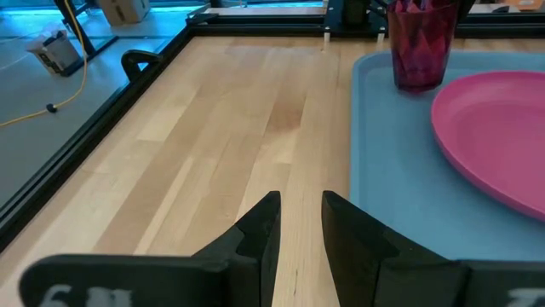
**Ignoring left-right and up-down, how far ahead of the fingers along the gripper's axis is the plate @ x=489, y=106? [centimeters]**
28.6

**Which way should you move, and how far in each direction, so you point directly at the cup? [centimeters]**
right: 17.1; up: 9.2

**left or right for the plate**
right

